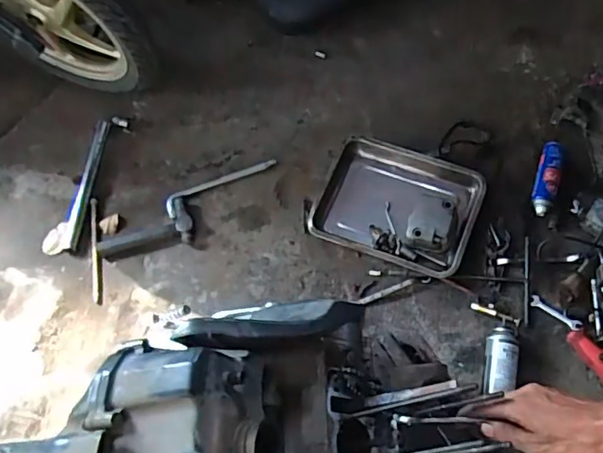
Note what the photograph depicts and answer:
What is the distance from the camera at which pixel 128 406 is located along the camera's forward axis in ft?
1.690

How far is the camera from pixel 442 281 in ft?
3.679

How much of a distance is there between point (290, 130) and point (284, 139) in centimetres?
3.4

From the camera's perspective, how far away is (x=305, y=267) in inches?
47.74

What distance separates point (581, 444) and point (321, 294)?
753 mm

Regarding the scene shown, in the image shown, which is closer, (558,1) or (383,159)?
(383,159)

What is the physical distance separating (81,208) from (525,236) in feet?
3.227

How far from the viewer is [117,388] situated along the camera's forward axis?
0.527m

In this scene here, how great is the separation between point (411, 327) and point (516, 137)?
533 millimetres

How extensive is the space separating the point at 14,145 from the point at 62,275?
0.411 meters

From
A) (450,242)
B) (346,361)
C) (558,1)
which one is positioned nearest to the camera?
(346,361)

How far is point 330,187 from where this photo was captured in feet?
4.133

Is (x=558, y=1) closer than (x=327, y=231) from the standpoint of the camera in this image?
No

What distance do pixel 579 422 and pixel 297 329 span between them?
30.1 cm

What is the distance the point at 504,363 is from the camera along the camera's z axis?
977 millimetres

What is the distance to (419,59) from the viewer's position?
1350mm

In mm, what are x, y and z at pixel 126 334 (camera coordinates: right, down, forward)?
(-346, 224, 1199)

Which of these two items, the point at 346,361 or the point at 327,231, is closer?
the point at 346,361

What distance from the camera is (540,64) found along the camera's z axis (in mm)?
1328

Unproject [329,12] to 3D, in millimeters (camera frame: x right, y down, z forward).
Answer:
(88, -582, 1504)

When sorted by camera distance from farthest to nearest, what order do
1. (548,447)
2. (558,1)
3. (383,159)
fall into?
(558,1) > (383,159) > (548,447)

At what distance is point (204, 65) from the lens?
4.750ft

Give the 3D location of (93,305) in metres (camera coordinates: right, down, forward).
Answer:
(-0.420, 0.167, 1.235)
